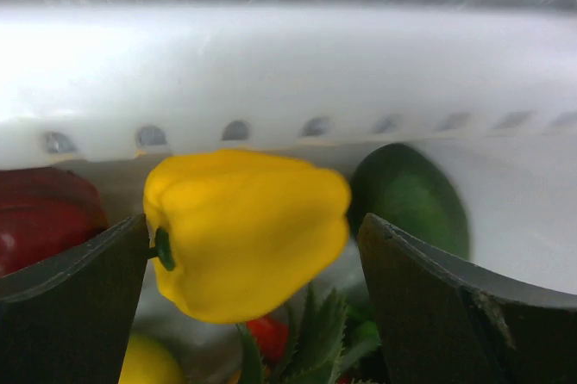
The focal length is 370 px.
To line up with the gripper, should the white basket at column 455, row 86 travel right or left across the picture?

left

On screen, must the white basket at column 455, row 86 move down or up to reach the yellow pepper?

down

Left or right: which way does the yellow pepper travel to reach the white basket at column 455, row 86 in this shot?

right

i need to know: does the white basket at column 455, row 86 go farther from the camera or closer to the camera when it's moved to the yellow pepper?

closer

